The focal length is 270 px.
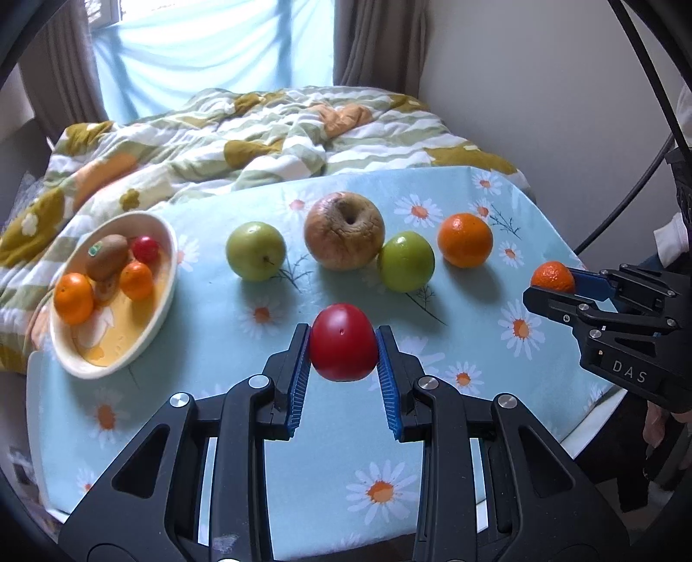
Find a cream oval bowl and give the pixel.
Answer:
(162, 281)

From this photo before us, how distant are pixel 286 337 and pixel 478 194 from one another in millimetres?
326

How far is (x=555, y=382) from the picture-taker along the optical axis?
0.617 ft

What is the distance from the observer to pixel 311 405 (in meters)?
0.182

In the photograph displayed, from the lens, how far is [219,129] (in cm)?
81.6

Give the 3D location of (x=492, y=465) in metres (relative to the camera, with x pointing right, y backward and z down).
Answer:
(0.042, -0.051, 0.057)

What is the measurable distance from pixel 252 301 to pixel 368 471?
0.175m

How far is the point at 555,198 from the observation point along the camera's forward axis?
61.5cm

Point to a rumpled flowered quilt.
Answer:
(260, 138)

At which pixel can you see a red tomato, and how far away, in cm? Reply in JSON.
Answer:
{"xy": [343, 348], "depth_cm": 10.3}

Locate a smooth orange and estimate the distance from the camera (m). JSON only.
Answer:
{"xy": [465, 240], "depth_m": 0.236}

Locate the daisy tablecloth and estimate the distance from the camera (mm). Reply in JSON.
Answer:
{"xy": [216, 327], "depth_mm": 213}

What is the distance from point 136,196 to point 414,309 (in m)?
0.721

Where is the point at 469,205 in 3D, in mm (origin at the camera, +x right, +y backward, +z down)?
(171, -331, -81)

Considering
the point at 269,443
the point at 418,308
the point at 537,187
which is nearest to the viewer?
the point at 269,443

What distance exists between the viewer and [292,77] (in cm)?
118.8

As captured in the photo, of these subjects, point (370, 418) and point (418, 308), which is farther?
point (418, 308)

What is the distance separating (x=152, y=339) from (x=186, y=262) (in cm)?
9.1

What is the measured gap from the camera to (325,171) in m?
0.659

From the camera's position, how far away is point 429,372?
20.2cm

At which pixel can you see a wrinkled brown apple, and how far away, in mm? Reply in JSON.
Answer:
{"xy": [343, 230], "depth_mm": 212}

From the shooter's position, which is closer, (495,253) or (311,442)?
(311,442)

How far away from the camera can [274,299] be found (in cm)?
23.4
